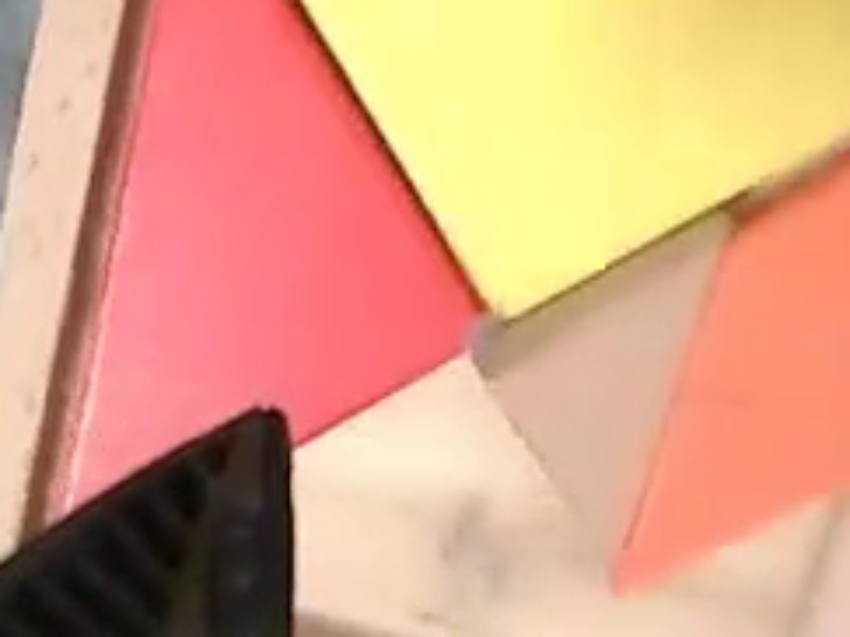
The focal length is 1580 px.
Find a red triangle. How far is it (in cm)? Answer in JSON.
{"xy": [278, 274], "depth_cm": 20.0}
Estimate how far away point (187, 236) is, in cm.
20.1
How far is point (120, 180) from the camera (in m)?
0.203
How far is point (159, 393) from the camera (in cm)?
20.7
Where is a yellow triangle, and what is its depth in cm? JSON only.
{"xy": [578, 82], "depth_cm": 19.1}
